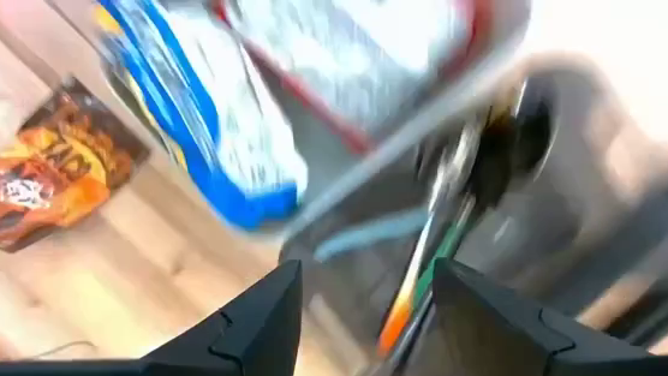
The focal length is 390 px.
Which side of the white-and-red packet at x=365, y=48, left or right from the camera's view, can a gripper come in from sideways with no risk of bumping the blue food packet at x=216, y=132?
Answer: right
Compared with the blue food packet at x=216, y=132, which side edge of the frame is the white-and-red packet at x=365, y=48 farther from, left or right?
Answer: left
